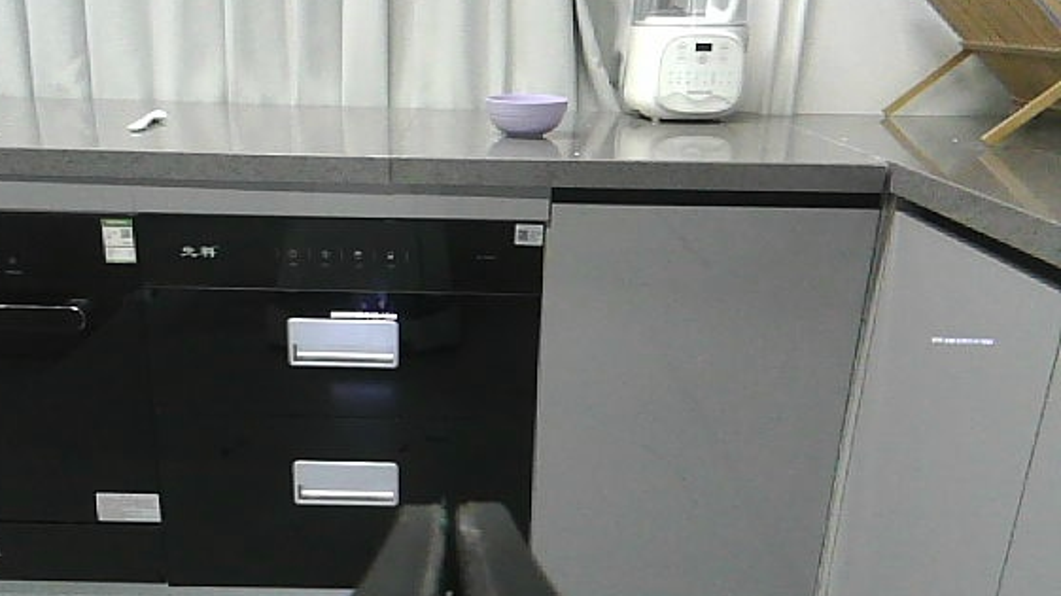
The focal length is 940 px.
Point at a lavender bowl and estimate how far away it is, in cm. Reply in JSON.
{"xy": [526, 114], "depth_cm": 145.0}
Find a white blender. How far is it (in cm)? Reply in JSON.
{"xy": [683, 19], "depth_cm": 165.6}
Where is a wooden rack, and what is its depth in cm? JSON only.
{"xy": [986, 19], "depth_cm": 159.5}
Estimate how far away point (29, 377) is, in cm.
142.6
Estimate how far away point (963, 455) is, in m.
1.102
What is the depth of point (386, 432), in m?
1.457
